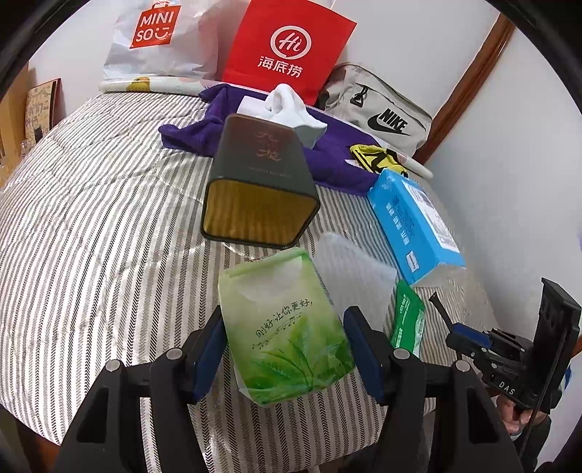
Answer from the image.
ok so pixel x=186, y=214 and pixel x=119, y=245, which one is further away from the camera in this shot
Pixel x=186, y=214.
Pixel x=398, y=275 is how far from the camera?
9.5 in.
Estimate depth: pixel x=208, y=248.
6.6 in.
